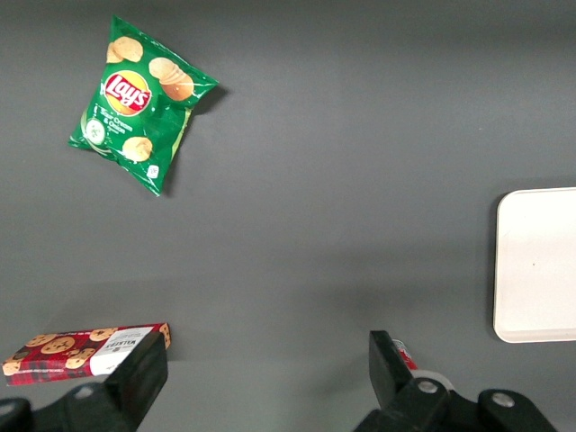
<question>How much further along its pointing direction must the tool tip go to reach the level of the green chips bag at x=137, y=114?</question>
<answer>0.353 metres.</answer>
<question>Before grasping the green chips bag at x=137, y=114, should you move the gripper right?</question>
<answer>No.</answer>
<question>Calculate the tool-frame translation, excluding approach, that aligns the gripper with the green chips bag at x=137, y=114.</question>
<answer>0.201 metres to the left and 0.145 metres up.</answer>
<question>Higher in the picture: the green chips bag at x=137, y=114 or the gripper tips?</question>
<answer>The green chips bag at x=137, y=114.</answer>
